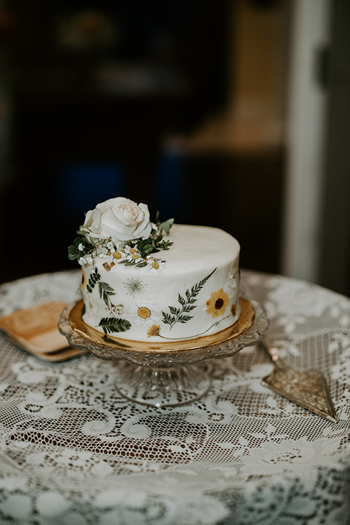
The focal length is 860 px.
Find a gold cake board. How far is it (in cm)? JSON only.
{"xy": [163, 345], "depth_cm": 105.5}
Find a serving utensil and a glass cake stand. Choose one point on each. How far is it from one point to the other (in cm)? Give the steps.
Serving utensil: pixel (299, 385), depth ≈ 115.7 cm
Glass cake stand: pixel (165, 359), depth ≈ 103.6 cm
Offset in the image plane ≈ 18.6 cm
Depth offset = 115.7 - 103.6 = 12.1 cm
Straight-line distance = √(offset in the image plane² + depth offset²) = √(18.6² + 12.1²) = 22.2 cm
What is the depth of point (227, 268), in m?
1.087
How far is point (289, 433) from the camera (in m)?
1.054
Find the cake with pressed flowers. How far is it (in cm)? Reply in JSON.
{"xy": [154, 275], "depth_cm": 104.2}
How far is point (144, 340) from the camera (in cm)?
106.6
